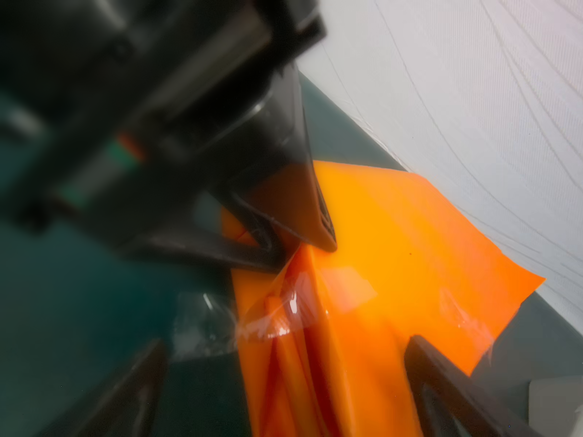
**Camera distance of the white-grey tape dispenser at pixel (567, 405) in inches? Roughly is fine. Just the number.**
9

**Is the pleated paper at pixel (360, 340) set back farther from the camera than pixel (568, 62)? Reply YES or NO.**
NO

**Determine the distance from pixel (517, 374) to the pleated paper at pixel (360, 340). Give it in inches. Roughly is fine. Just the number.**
12

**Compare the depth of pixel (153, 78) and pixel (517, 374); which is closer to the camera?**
pixel (153, 78)

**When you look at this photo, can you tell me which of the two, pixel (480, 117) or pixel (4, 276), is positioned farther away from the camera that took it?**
pixel (480, 117)

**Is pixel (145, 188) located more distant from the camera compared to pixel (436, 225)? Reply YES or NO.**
NO

